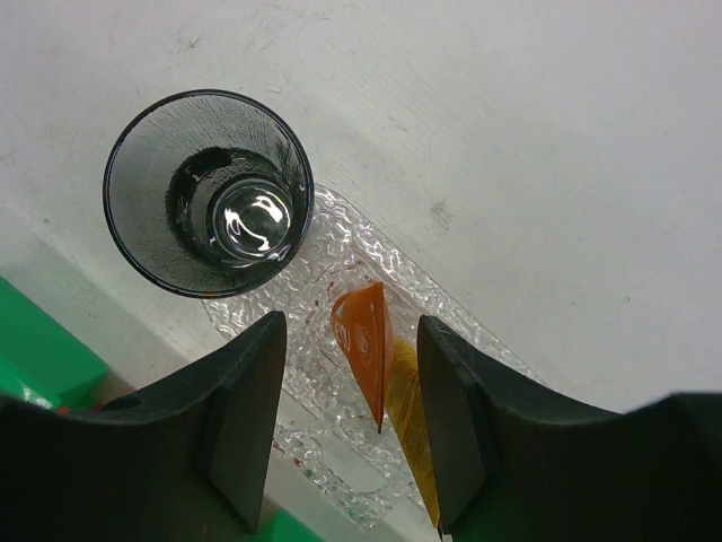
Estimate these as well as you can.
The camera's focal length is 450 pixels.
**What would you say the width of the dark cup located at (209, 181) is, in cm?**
8.1 centimeters

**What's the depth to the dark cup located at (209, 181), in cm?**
24.0 centimeters

